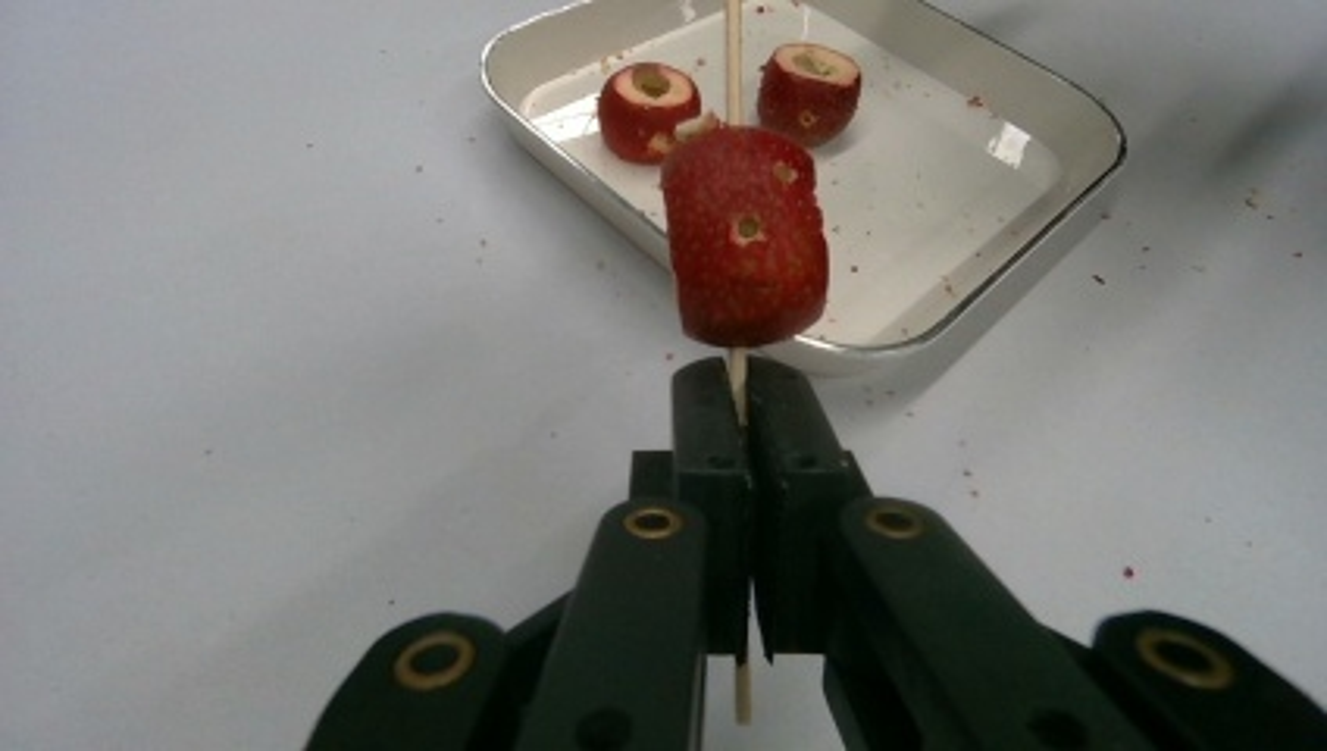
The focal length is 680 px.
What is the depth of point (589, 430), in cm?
14.7
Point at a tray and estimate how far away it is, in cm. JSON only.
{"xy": [968, 164], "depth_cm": 20.9}
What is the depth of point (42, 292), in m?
0.15
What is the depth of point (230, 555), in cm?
12.5
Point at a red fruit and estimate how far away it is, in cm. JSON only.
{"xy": [749, 248], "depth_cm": 7.3}
